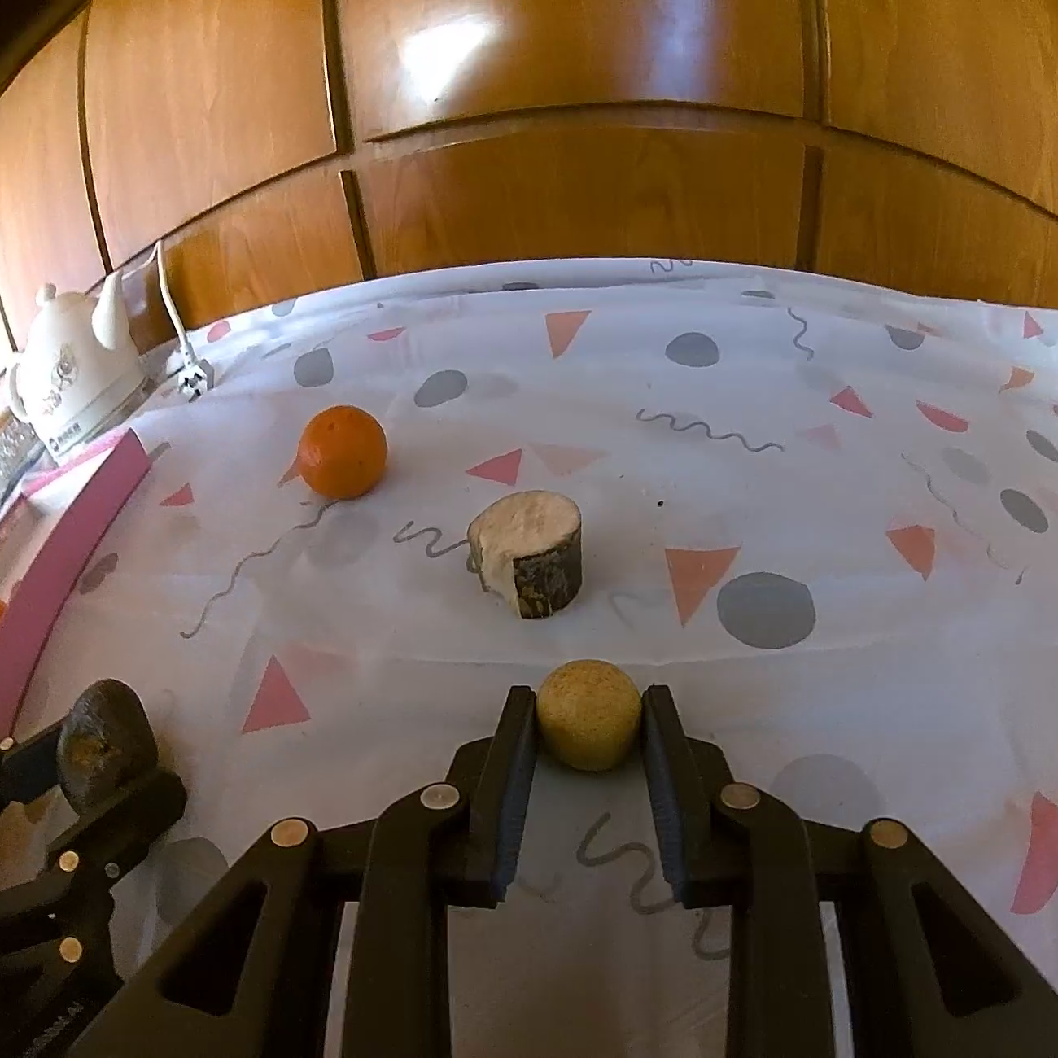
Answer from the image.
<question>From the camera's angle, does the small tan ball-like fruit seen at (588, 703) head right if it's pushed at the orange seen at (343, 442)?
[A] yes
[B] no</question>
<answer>B</answer>
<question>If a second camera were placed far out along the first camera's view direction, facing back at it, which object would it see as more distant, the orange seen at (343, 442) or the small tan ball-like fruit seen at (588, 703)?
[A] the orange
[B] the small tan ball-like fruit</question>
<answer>B</answer>
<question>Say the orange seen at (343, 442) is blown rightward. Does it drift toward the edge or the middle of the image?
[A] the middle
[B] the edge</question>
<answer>A</answer>
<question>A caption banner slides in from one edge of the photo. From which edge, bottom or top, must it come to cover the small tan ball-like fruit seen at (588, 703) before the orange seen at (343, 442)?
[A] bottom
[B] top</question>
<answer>A</answer>
